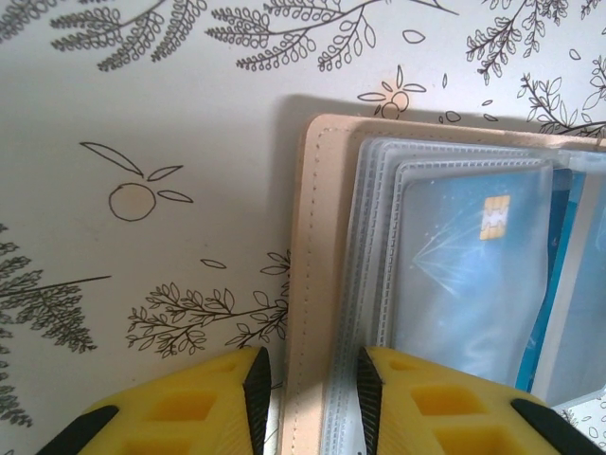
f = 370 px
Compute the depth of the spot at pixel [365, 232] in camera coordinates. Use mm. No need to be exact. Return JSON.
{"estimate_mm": 85}
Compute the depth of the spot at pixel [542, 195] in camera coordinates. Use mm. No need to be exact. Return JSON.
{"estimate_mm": 103}
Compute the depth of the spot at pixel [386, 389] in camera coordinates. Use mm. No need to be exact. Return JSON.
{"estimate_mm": 67}
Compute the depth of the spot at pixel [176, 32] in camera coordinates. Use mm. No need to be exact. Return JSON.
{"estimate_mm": 70}
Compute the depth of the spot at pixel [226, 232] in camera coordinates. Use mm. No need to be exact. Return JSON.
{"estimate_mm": 83}
